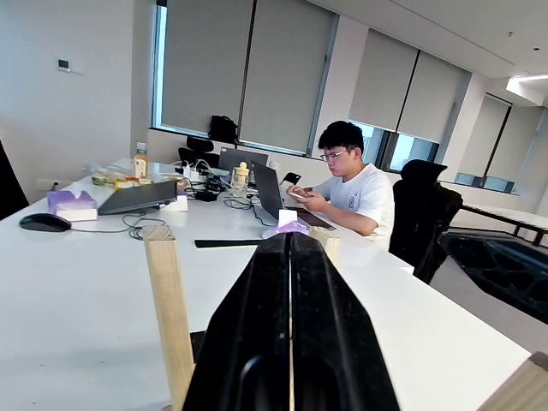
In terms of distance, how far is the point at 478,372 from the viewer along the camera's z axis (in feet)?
1.452

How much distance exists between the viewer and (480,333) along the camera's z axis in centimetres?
55.9

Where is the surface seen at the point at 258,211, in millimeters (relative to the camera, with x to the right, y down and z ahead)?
(-112, -47, 1152)

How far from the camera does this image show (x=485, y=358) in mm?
481

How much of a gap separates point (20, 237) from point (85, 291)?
0.290m

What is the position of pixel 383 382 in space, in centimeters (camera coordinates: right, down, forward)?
(1.9, 3.1, 5.0)

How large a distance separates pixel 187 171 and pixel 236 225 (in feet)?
2.198

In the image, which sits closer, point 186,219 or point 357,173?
point 186,219

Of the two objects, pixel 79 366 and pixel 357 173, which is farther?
pixel 357 173

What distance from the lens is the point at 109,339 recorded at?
0.367m

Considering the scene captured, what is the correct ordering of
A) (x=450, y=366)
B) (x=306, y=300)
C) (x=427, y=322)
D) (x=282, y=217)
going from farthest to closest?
(x=282, y=217) > (x=427, y=322) > (x=450, y=366) > (x=306, y=300)

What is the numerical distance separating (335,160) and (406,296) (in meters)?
0.790

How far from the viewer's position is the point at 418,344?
0.484 metres

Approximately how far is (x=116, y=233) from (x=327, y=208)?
2.795ft

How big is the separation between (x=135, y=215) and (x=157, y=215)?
66 millimetres

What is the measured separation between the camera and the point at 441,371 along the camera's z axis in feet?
1.413

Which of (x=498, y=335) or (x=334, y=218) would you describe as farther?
(x=334, y=218)

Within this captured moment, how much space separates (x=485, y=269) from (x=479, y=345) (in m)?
0.526

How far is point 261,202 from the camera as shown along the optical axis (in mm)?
1235

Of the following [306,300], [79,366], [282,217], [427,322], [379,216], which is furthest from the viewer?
[379,216]

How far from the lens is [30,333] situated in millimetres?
350

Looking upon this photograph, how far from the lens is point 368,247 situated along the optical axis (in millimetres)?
958

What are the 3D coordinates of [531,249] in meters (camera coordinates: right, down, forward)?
(0.124, 0.013, 0.130)
